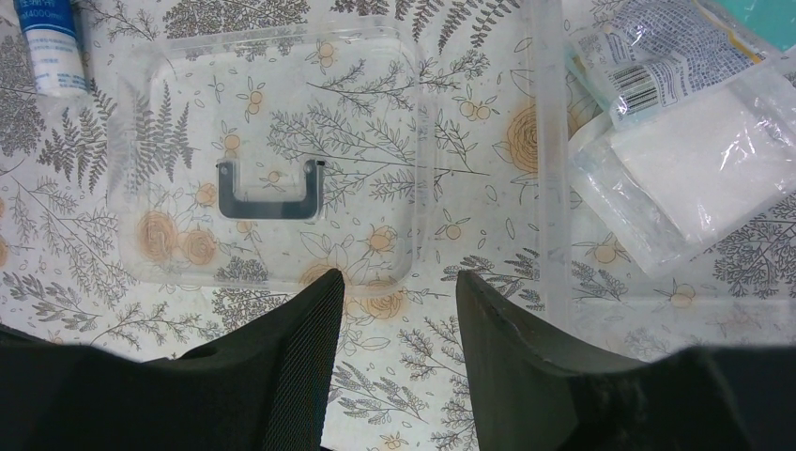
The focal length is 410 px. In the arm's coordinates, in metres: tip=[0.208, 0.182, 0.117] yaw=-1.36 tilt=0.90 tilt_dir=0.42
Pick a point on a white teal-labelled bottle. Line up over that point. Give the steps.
White teal-labelled bottle: pixel (48, 52)
Spot straight below the gripper: (447, 257)
Offset right in the picture ≈ -0.290 m
Offset up in the picture ≈ 0.150 m
Picture right, in the arm's axes = (cos(yaw), sin(yaw)) = (cos(-1.36), sin(-1.36)) = (0.209, -0.978)
Picture up, in the arm's axes = (-sin(yaw), cos(yaw)) = (0.978, 0.209)
Move = offset right × picture right + offset up × picture up = -0.290 × (0.209, -0.978) + 0.150 × (0.978, 0.209) = (0.086, 0.315) m
Goal = tip + move = (0.208, 0.182) + (0.086, 0.315) = (0.294, 0.497) m
Distance to move = √(0.086² + 0.315²) = 0.327 m
Lined up already (within 0.02 m)? 0.327 ≥ 0.02, so no
